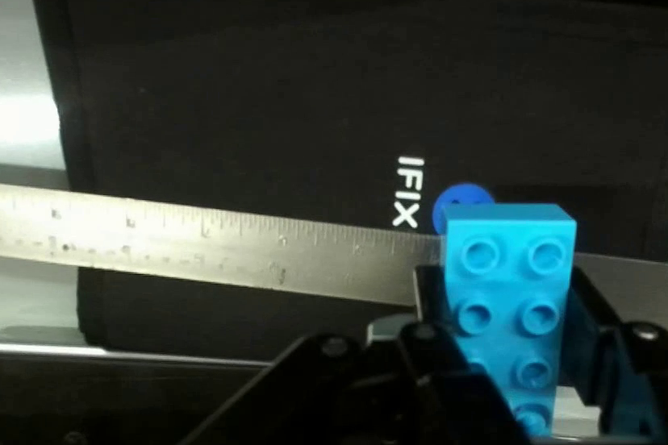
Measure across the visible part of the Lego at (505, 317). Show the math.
Physical size ≈ 2.9 cm
Edges: (449, 315), (561, 320)
Size in pixels = sqrt((561 - 449)^2 + (320 - 315)^2) = 112 px
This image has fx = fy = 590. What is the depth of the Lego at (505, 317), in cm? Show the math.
Depth = focal length * physical size / size in pixels = 590 * 2.9 / 112 = 15.3 cm
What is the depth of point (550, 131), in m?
0.199
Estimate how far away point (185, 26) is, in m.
0.192
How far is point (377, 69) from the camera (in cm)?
19.5
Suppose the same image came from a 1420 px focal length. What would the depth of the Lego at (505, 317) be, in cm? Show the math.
Depth = focal length * physical size / size in pixels = 1420 * 2.9 / 112 = 36.8 cm
